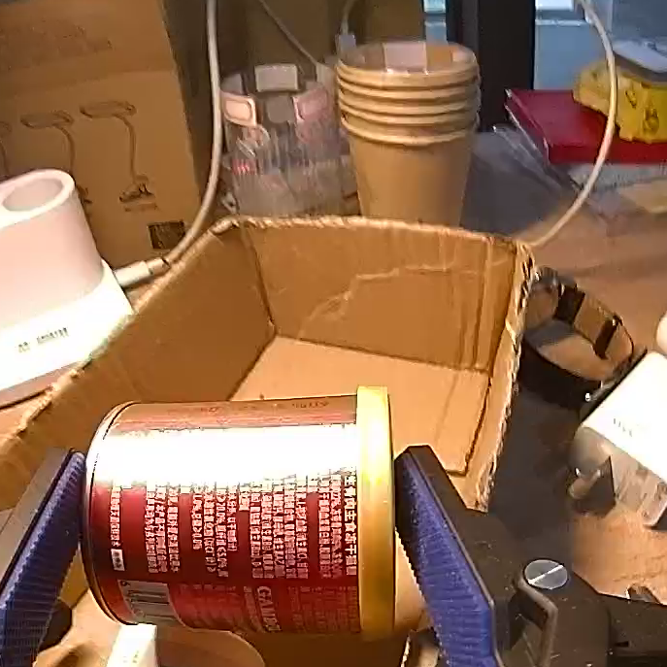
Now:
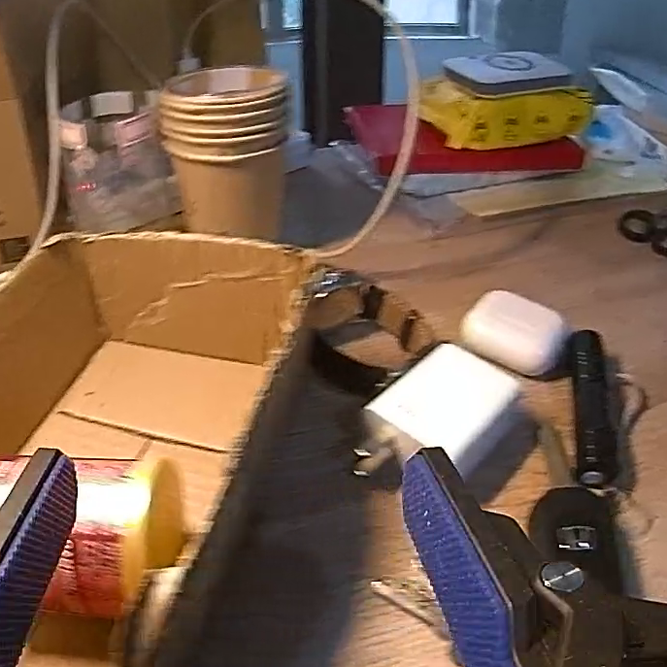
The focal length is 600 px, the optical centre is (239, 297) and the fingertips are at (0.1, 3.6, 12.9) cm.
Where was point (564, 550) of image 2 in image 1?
out of view
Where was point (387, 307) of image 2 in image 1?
[585, 309]
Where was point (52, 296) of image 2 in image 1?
[224, 288]
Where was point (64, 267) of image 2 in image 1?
[237, 255]
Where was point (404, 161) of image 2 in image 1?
[606, 149]
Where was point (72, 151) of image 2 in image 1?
[241, 128]
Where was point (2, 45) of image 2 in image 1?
[160, 9]
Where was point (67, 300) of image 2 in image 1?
[239, 292]
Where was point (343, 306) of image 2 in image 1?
[540, 306]
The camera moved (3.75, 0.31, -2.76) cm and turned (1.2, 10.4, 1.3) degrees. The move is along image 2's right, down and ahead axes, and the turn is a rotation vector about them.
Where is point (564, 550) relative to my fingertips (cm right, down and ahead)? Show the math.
In image 1: out of view, so can't triangulate
Depth ~ 17.6 cm
Right of the camera ~ 11.5 cm
Down from the camera ~ 9.0 cm
Offset = (right, down, depth) - fingertips = (11.5, 9.0, 17.6) - (0.1, 3.6, 12.9) = (11.4, 5.4, 4.7) cm
Is that point where the fingertips would close? no
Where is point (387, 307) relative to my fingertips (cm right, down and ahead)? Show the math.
In image 1: (585, 309)
Lens distortion: too large to triangulate
Depth ~ 29.5 cm
Right of the camera ~ 7.5 cm
Down from the camera ~ 0.5 cm
Offset = (right, down, depth) - fingertips = (7.5, 0.5, 29.5) - (0.1, 3.6, 12.9) = (7.4, -3.1, 16.6) cm
Is that point where the fingertips would close? no
